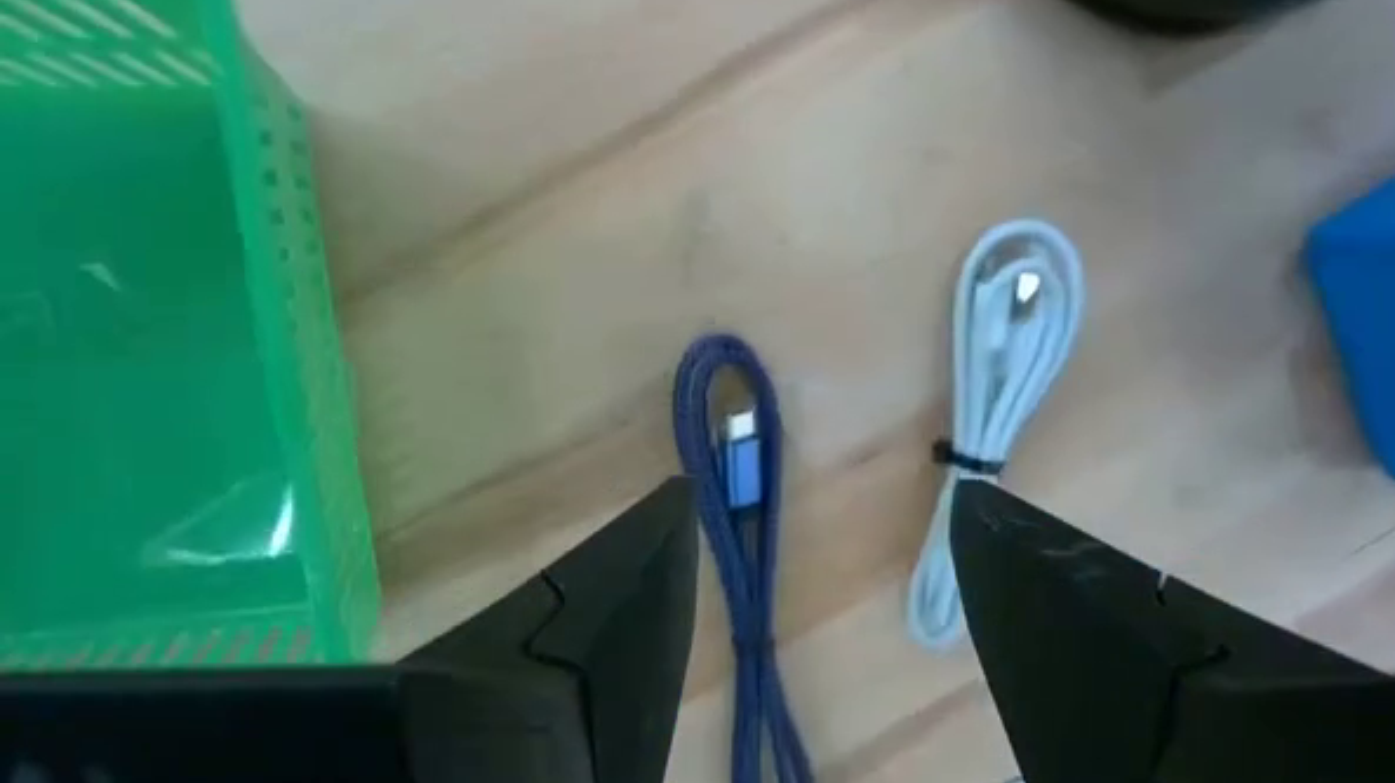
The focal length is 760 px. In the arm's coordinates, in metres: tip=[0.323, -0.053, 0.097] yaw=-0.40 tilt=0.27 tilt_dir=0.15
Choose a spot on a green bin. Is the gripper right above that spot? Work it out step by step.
Green bin: pixel (184, 525)
Where the gripper would land: (716, 381)
Error right in the picture ~ -0.132 m
Error up in the picture ~ -0.032 m
Picture right, in the arm's axes = (cos(yaw), sin(yaw)) = (cos(-0.40), sin(-0.40)) = (0.921, -0.389)
Picture up, in the arm's axes = (-sin(yaw), cos(yaw)) = (0.389, 0.921)
Move = error right * picture right + error up * picture up = -0.132 * (0.921, -0.389) + (-0.032) * (0.389, 0.921) = (-0.134, 0.022) m
Target = tip + move = (0.323, -0.053) + (-0.134, 0.022) = (0.189, -0.031) m
Length of the move = sqrt((-0.134)**2 + 0.022**2) = 0.136 m
Lined up (within 0.02 m)? 0.136 >= 0.02, so no
